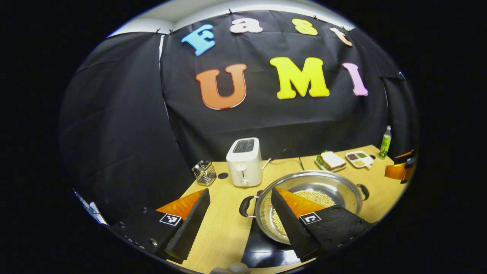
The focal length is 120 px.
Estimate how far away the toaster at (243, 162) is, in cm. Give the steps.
Real span: about 12.0 cm
Opposite edges: (227, 164), (261, 161)
Span in the image = sqrt((261 - 227)^2 + (164 - 161)^2) = 34 px
Distance from the camera = focal length * real span / span in the image = 120 * 12.0 / 34 = 42.4 cm
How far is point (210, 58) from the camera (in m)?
0.551
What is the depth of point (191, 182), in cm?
77.2
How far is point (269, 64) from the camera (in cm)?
53.4
